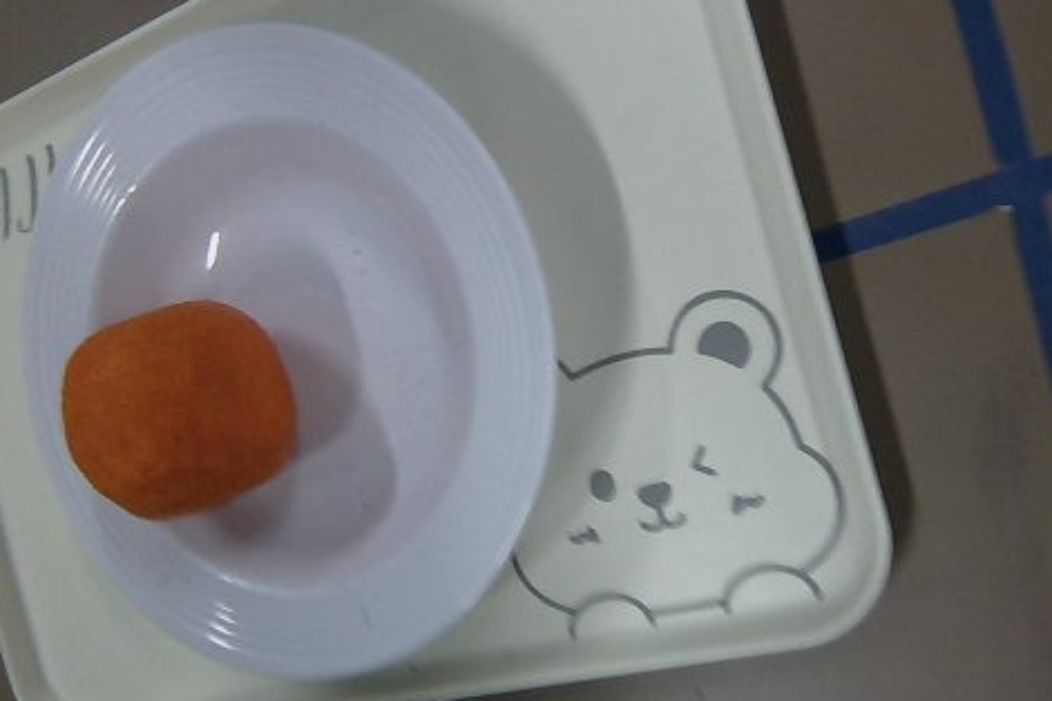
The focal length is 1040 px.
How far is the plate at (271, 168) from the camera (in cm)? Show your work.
Actual size ≈ 23.2 cm
Edges: (290, 25), (290, 675)
Size in the image = 675 - 25 = 650 px
Distance = focal length * actual size / size in the image = 1040 * 23.2 / 650 = 37.1 cm
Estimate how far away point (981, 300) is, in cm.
28.9
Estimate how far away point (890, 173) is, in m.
0.295
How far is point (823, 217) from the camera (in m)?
0.304
